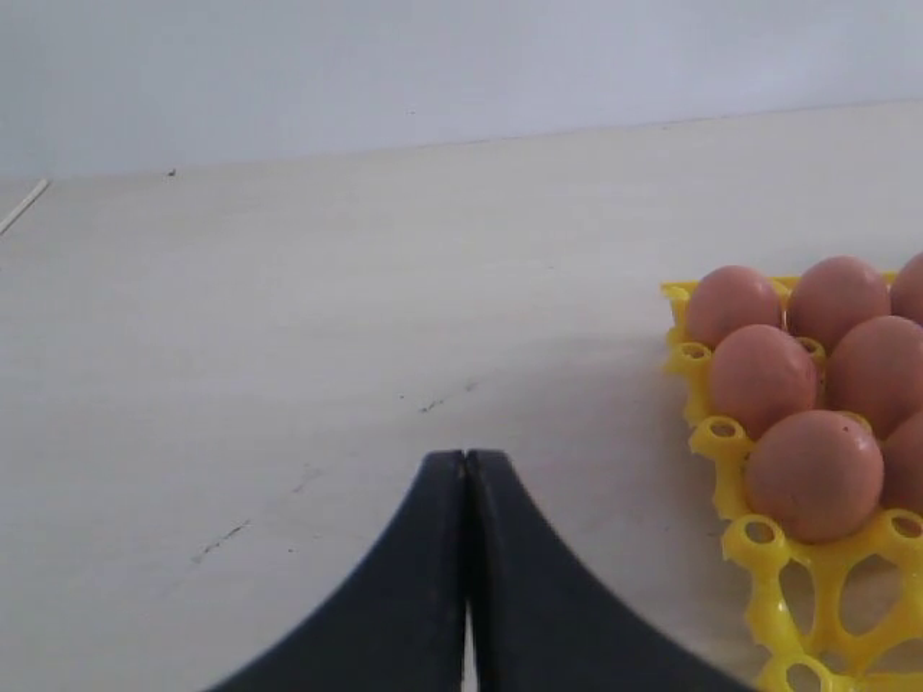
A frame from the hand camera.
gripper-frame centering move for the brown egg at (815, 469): right 118 mm; down 62 mm
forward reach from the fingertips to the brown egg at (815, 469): 106 mm
